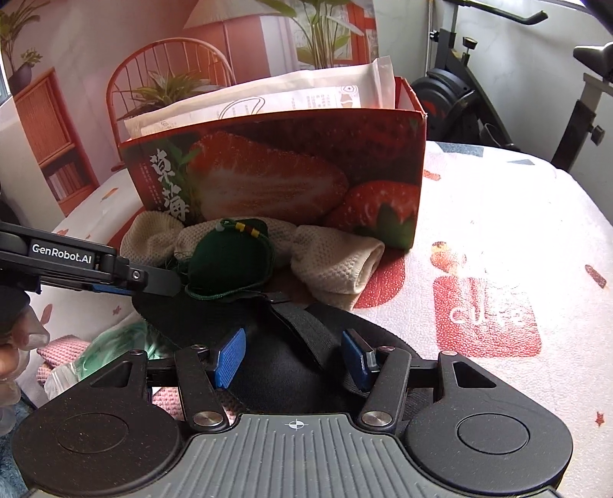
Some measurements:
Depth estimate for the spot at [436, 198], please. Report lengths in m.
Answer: 0.31 metres.
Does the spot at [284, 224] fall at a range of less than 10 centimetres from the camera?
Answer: No.
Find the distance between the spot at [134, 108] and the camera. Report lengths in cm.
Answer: 69 centimetres.
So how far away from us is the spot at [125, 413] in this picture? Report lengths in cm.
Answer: 5 centimetres.
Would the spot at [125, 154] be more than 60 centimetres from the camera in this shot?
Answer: No.
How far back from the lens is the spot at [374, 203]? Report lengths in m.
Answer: 0.23 metres.
